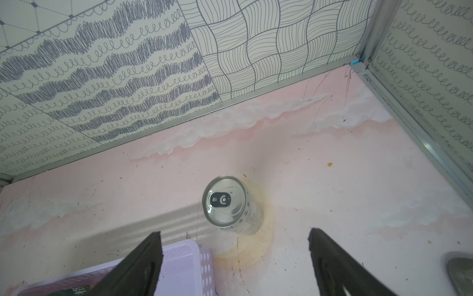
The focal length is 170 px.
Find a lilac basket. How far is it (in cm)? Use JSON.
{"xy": [186, 274], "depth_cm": 29.1}
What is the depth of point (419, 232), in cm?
24.1
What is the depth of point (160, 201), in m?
0.376
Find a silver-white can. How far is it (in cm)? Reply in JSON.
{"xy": [232, 211], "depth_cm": 18.2}
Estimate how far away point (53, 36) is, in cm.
29.4
